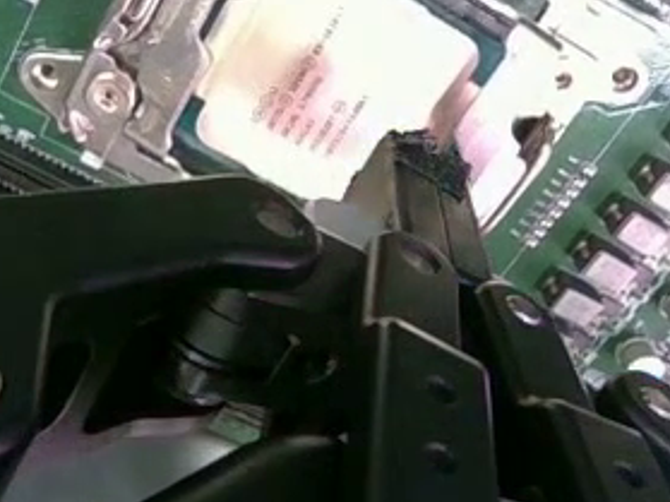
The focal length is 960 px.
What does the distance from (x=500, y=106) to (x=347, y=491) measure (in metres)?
0.11

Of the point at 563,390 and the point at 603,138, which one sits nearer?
the point at 563,390

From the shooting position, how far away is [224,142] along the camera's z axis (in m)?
0.18

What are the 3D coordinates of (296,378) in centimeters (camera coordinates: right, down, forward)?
(-0.4, 1.5, 11.0)

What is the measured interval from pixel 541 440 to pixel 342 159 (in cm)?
9.1

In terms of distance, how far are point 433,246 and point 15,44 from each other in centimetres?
9.4

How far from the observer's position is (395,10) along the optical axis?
0.543 feet

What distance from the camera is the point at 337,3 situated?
0.17 m

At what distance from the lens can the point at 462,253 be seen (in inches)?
5.23

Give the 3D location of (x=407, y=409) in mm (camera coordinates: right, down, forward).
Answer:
(7, 15, 90)

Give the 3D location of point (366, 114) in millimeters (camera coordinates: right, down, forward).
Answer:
(6, -25, 176)

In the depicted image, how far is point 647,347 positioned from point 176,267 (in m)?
0.14

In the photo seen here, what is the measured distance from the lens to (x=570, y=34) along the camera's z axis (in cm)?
17.3

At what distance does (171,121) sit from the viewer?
177mm

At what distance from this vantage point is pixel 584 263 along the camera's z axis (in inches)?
7.68

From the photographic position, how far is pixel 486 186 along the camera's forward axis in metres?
0.18

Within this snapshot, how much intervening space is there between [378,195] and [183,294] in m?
0.05

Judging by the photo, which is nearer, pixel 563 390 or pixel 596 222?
pixel 563 390

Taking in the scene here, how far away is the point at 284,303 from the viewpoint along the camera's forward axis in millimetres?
110

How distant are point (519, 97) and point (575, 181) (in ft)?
0.09
